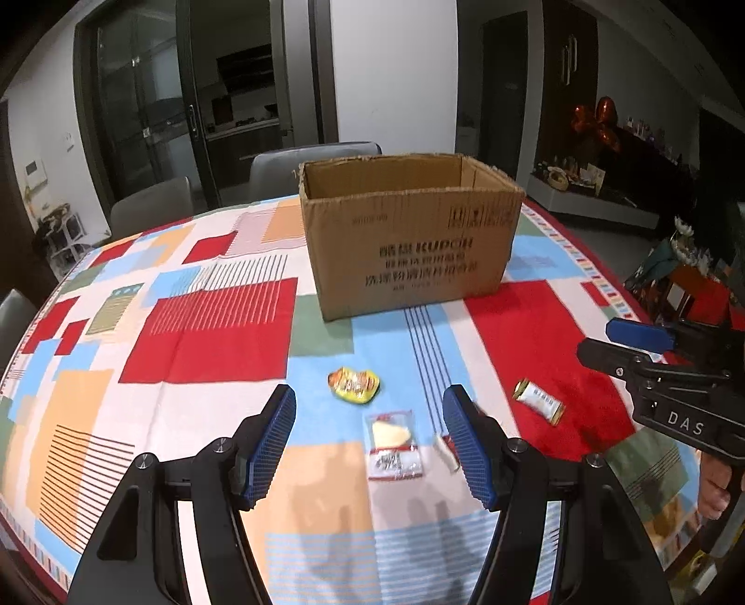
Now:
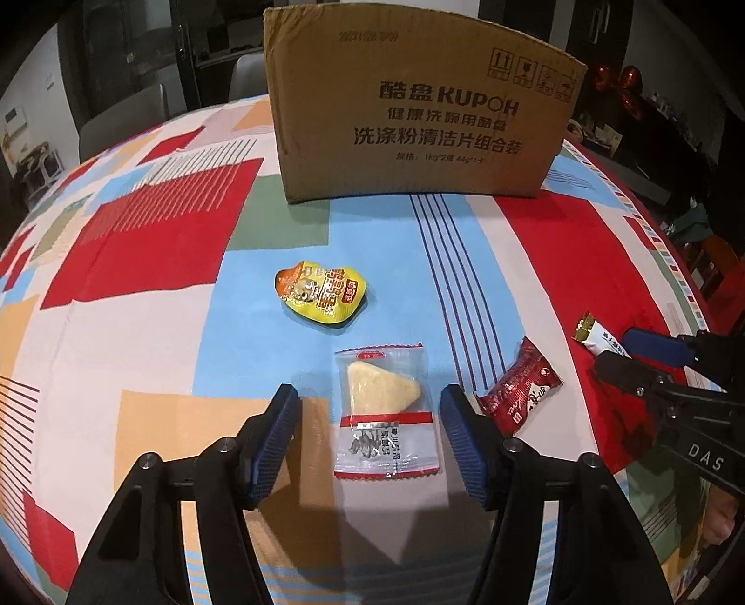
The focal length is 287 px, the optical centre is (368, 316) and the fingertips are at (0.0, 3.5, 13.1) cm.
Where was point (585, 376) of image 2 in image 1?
[521, 423]
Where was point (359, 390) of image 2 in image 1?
[379, 435]
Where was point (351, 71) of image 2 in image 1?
[360, 243]
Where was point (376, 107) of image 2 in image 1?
[378, 262]
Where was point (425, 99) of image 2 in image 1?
[408, 252]
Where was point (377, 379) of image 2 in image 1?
[388, 429]
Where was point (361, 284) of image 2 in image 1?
[376, 379]
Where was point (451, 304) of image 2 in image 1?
[429, 385]
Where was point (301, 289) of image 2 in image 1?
[343, 384]
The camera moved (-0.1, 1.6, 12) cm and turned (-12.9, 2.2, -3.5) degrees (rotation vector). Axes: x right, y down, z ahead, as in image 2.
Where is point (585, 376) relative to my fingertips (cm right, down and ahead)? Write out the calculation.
Match in image 1: (521, 423)
Lens distortion: too large to triangulate
Depth ~ 13.4 cm
Right of the camera ~ 13.1 cm
Down from the camera ~ 3.6 cm
Offset = (right, down, depth) - fingertips = (13.1, 3.6, 13.4) - (0.0, 3.5, 13.1) = (13.1, 0.1, 0.3) cm
Between the fingers? no
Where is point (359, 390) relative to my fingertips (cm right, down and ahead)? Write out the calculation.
Match in image 1: (379, 435)
Lens distortion: too large to triangulate
Depth ~ 12.1 cm
Right of the camera = (x - centre x) * depth / focal length = (359 - 368) * 12.1 / 287 = -0.4 cm
Down from the camera = (y - centre y) * depth / focal length = (390 - 316) * 12.1 / 287 = 3.1 cm
Offset = (right, down, depth) - fingertips = (-0.4, 3.1, 12.1) - (0.0, 3.5, 13.1) = (-0.4, -0.4, -1.0) cm
Between the fingers? yes
